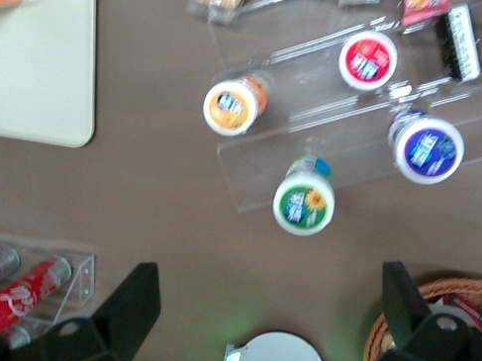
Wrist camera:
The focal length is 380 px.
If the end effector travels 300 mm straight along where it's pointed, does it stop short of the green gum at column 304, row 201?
nope
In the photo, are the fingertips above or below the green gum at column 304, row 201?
below
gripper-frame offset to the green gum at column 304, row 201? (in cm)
right by 1.4 / down by 3.0 / forward by 18.7
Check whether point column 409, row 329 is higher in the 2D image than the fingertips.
nope
